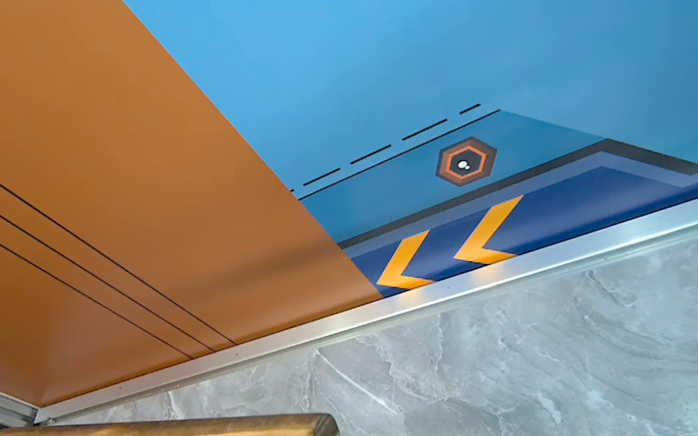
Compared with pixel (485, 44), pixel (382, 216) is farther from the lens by 113mm.
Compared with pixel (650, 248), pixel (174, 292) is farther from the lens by 121mm.
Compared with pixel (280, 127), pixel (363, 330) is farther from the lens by 129mm.
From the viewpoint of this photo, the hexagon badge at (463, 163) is 393mm away.
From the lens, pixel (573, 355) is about 377mm away.
